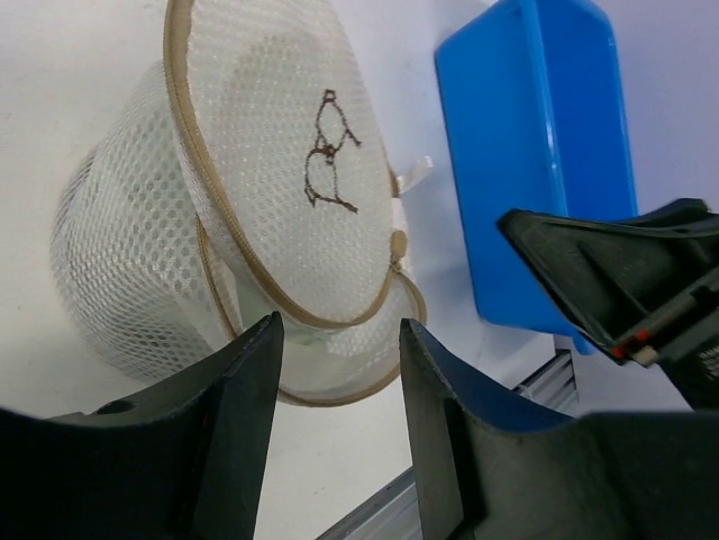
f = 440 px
Q: Is the laundry bag at (x=136, y=248) out past 9cm from the camera? Return a boolean.
A: True
Q: Find the distance between the blue bin at (x=529, y=124) and the camera. Report lengths in centimetres. Just the number.
A: 42.2
Q: Checking: how far is the blue bin at (x=529, y=124) from the laundry bag at (x=136, y=248), in centimetres? Just the number.
A: 38.5
Q: Guess how far point (x=446, y=101) is from the lens. Report lengths in centimetres. Just the number.
A: 49.9
Q: Is point (x=218, y=513) farther from the camera than point (x=265, y=201), or is it the other way around?
A: point (x=265, y=201)
Q: How much distance separates the camera from point (x=627, y=52), in centimetres? Just the number.
A: 61.2
Q: Quick one: point (x=434, y=318) nearer the lens than point (x=467, y=429)? Return a boolean.
A: False
Q: Tell me the distance between the camera and point (x=362, y=179). Report lengths in centimetres. Just the number.
A: 21.7
